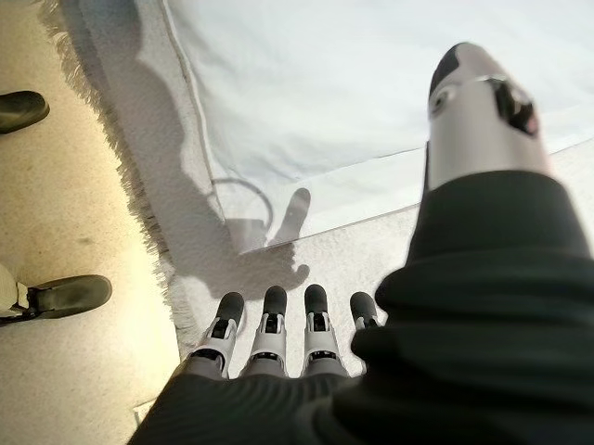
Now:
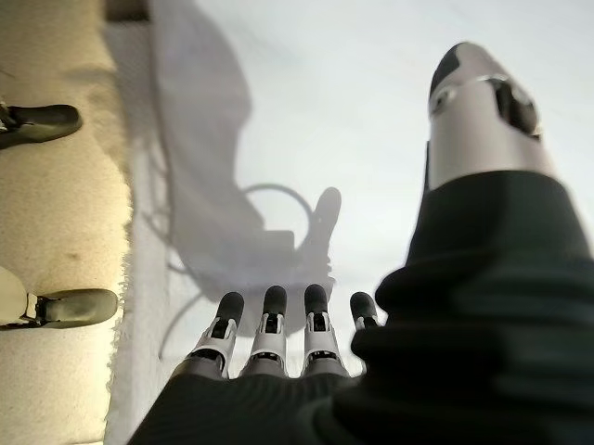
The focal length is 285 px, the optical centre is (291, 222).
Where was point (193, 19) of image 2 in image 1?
out of view
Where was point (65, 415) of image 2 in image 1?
[126, 382]
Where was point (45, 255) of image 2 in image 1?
[57, 245]
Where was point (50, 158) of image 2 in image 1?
[28, 150]
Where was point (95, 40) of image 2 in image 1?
[35, 23]
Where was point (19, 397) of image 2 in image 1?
[76, 379]
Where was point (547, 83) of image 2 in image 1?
out of view
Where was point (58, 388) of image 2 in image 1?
[111, 361]
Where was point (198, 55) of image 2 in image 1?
out of view
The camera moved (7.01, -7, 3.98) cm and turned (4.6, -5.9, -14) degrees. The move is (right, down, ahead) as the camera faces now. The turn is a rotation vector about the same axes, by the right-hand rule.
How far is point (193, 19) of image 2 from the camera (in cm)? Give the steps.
Match in image 1: out of view, so can't triangulate
Depth ~ 23.6 cm
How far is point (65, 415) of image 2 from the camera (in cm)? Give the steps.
Match in image 1: (126, 382)
Lens distortion: small
Corrected for the turn = (126, 382) rotated by (-4.6, 5.9, 14) degrees = (122, 361)
Parallax in x = 122 - 65 = 57 px
Pixels from centre = 122 - 291 = -169 px
Depth = (focal length * move right - pixels from centre * move ahead) / parallax = (285 * 7.01 - (-169) * 3.98) / 57 = (1997.85 - (-672.62)) / 57 = 2670.47 / 57 = 46.9 cm
